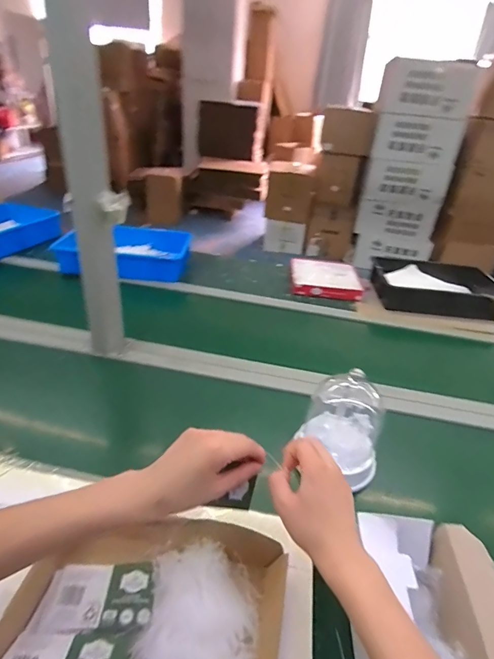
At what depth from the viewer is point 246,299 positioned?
1243 millimetres

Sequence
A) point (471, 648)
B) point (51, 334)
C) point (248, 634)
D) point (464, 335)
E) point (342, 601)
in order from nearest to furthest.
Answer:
point (342, 601) < point (471, 648) < point (248, 634) < point (51, 334) < point (464, 335)

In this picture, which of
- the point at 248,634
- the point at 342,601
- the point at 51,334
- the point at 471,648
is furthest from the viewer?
the point at 51,334

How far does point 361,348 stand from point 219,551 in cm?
87.0

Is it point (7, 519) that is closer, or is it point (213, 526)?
point (7, 519)

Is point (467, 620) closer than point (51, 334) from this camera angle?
Yes

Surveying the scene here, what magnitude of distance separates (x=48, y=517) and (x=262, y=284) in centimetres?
106.3

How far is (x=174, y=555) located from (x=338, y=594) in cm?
26.1

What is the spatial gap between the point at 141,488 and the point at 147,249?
46.74 inches

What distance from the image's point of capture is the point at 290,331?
1267 mm

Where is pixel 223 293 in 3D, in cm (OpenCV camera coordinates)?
(-7.6, -11.7, 124.5)

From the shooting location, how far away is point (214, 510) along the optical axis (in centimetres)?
56.8

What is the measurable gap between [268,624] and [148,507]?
0.773 feet

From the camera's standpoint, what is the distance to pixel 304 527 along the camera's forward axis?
39.7cm

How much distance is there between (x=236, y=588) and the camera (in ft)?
1.684

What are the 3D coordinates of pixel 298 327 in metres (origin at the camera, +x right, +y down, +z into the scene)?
(0.173, -0.006, 1.263)

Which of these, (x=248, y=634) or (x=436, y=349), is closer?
(x=248, y=634)

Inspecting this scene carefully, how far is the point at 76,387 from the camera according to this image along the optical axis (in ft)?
3.491

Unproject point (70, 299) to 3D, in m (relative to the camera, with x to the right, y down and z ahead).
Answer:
(-0.620, -0.109, 1.368)

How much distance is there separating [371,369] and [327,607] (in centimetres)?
84.4

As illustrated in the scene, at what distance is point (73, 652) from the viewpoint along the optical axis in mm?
450

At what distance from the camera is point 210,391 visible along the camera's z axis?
38.82 inches

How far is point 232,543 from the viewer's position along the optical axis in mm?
555
